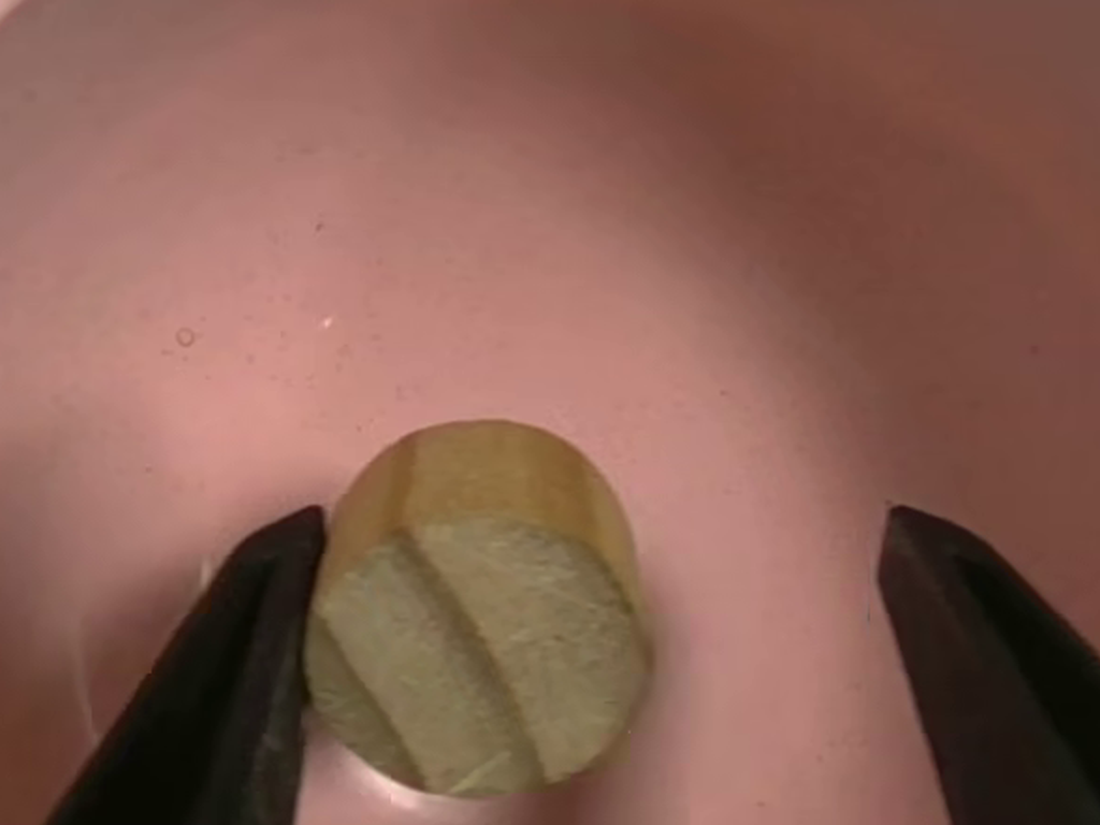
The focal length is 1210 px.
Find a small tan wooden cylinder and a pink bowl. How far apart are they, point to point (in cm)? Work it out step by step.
Small tan wooden cylinder: pixel (481, 640), depth ≈ 12.4 cm
Pink bowl: pixel (814, 191), depth ≈ 14.1 cm
Difference in the image plane ≈ 6.4 cm
Depth difference = 14.1 - 12.4 = 1.7 cm
Distance = sqrt(difference in the image plane^2 + depth difference^2) = sqrt(6.4^2 + 1.7^2) = 6.6 cm
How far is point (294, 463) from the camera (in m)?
0.162
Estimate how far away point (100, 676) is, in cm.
14.9
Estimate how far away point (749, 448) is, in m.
0.165
